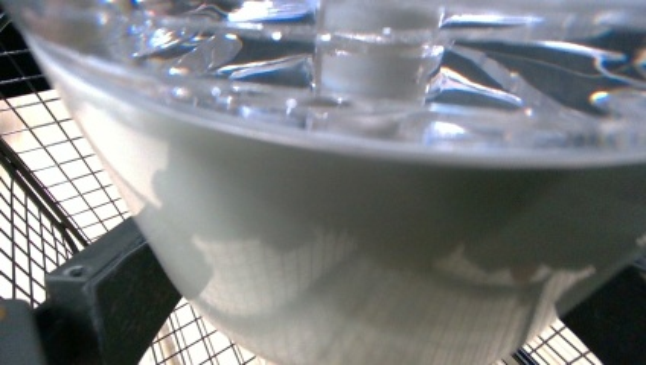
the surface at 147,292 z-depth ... 0.068 meters
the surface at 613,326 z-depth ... 0.066 meters
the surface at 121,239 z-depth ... 0.068 meters
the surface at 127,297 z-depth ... 0.063 meters
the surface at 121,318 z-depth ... 0.061 meters
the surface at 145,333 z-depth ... 0.068 meters
